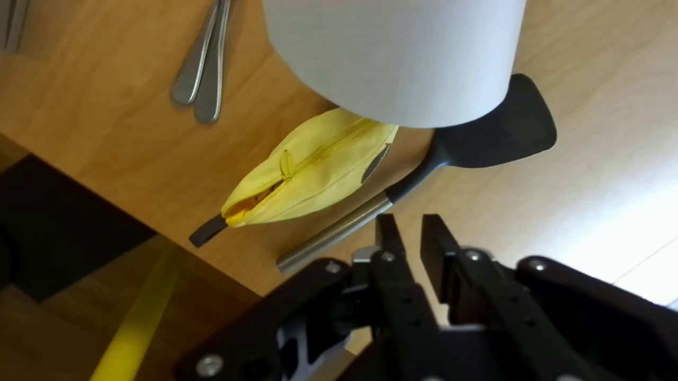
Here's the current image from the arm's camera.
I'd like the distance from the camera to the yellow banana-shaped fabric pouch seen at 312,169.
~14.8 inches

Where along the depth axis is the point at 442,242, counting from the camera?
~5.5 inches

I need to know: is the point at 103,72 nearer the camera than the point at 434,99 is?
no

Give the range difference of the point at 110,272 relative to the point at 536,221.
~33.5 inches

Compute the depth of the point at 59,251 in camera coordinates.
~49.7 inches

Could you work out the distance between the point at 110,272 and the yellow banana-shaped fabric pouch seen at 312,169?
~50.1 inches

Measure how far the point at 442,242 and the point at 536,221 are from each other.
~16.2 inches

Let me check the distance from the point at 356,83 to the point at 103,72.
~12.1 inches

